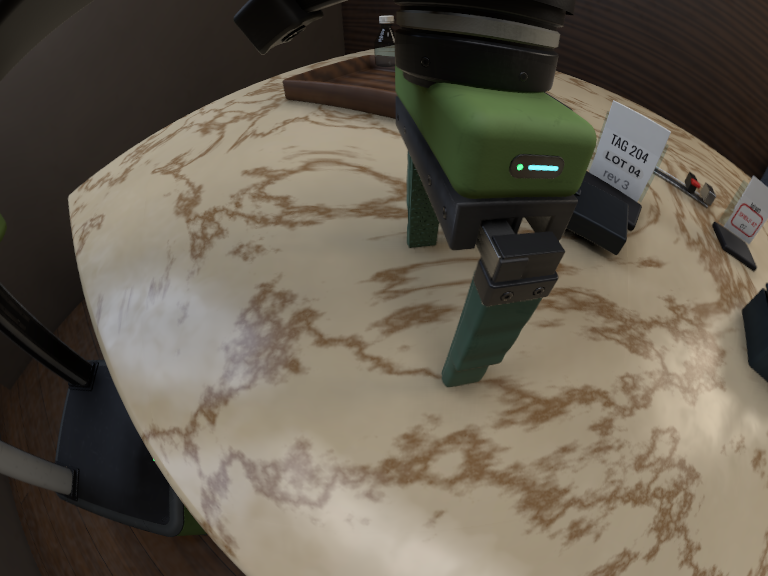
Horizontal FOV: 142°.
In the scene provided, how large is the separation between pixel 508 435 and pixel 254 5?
0.797 feet

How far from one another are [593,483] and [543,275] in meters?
0.150

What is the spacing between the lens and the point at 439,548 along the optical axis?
123 mm

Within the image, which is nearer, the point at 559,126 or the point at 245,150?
the point at 559,126

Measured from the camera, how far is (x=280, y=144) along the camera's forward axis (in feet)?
1.302

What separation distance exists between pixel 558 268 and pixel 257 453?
268 millimetres

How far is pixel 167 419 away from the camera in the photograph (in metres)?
0.166

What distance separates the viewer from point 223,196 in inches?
12.66

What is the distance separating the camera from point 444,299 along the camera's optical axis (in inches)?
8.81

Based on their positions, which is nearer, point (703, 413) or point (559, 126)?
point (559, 126)

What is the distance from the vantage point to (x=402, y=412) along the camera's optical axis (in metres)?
0.174

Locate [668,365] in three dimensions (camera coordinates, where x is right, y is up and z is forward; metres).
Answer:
(0.234, -0.064, 0.174)

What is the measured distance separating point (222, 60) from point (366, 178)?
1.706 metres

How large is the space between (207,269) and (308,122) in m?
0.319

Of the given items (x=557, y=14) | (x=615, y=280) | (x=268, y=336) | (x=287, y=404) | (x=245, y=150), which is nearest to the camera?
(x=557, y=14)

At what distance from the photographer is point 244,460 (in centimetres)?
15.4

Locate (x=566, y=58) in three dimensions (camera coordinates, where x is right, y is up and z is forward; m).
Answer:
(0.941, 1.184, 1.098)

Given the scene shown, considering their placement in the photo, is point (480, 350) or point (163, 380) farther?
point (163, 380)

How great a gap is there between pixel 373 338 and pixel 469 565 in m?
0.155

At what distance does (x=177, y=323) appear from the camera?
0.704ft

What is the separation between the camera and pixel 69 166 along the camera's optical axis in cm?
84.4

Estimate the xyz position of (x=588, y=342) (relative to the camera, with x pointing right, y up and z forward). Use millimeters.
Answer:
(153, -41, 195)

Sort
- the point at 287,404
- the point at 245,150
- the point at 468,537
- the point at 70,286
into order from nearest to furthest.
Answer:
the point at 468,537 → the point at 287,404 → the point at 245,150 → the point at 70,286
